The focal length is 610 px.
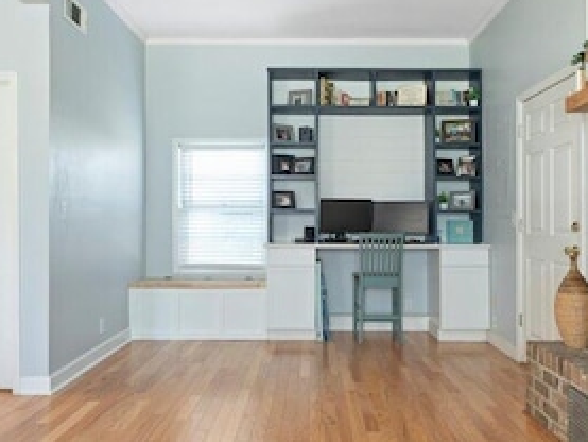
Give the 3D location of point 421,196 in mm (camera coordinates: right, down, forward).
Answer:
(1265, -241, 6007)

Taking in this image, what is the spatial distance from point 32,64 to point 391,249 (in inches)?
126

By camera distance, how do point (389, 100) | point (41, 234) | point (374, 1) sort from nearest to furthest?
point (41, 234) < point (374, 1) < point (389, 100)

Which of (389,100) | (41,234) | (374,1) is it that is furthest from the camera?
(389,100)

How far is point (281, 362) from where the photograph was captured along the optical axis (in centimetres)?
469

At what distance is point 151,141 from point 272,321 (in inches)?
86.0

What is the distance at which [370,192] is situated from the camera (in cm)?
604

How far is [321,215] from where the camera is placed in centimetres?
575

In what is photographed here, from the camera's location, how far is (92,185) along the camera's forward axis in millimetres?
4757

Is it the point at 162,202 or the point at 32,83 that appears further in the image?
the point at 162,202

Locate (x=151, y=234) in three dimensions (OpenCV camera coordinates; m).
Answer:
(-1.40, 0.14, 6.17)

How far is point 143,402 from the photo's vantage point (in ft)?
12.2

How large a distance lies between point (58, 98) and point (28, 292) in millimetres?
1274

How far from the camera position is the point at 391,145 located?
6024 mm

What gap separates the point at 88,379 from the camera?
4.34 meters

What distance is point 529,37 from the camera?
4340 mm

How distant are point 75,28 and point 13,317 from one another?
202 centimetres

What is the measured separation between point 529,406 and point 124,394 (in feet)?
7.96

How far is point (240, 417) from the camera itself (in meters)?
3.38

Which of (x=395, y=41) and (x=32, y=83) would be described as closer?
(x=32, y=83)

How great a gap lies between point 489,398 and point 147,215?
12.5 feet

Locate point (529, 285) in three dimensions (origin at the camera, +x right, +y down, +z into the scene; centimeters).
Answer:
(169, 46, 432)

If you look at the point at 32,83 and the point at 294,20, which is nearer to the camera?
the point at 32,83
